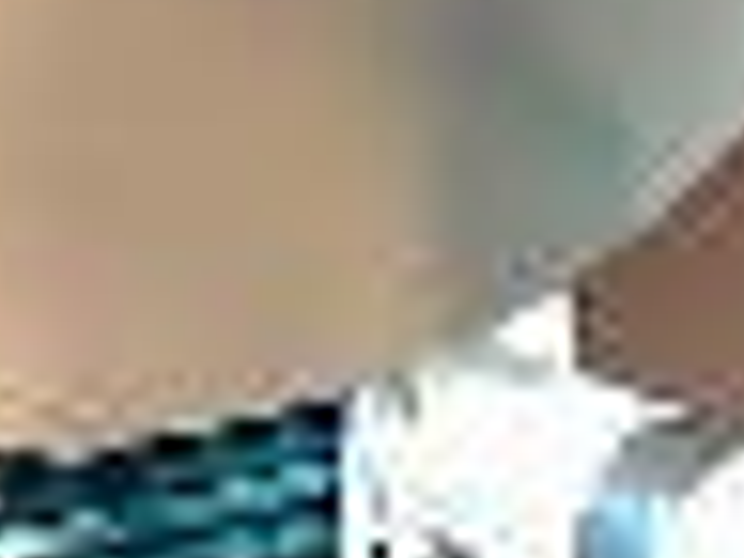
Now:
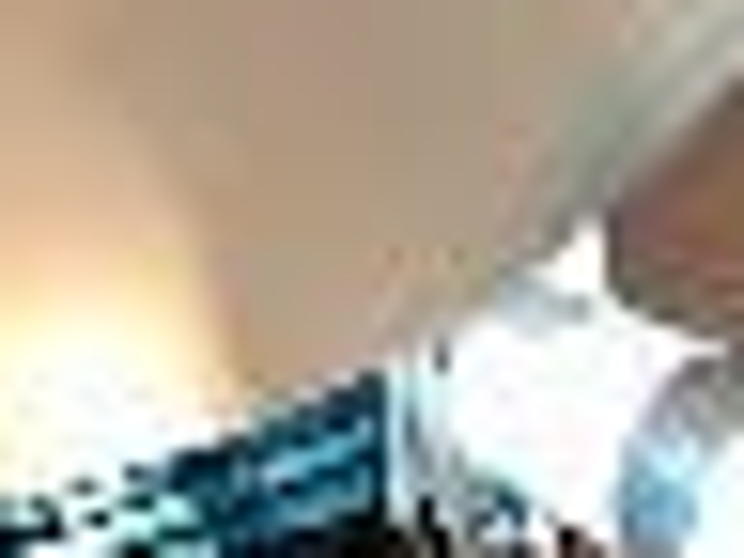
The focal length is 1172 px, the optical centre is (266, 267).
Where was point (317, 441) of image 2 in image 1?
[277, 471]
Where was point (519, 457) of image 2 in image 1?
[474, 512]
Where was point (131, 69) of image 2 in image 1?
[168, 43]
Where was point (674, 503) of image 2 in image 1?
[628, 557]
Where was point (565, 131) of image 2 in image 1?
[553, 184]
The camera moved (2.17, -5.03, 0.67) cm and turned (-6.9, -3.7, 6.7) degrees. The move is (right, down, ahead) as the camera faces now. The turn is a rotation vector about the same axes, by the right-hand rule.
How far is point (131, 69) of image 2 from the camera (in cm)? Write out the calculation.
In image 1: (168, 43)
Lens distortion: small
With the camera's turn undone = (168, 43) rotated by (6.9, 3.7, -6.7) degrees = (208, -97)
Shift in y = -97 - 69 = -166 px
Pixels from centre = -97 - 267 = -364 px
Depth = (focal length * move down - pixels from centre * move ahead) / shift = (1172 * (-5.03) - (-364) * 0.67) / (-166) = (-5895.16 - (-243.88)) / (-166) = -5651.28 / (-166) = 34.0 cm
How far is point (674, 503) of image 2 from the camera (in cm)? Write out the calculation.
In image 1: (628, 557)
Lens distortion: too large to triangulate
Estimated depth ~ 41.5 cm
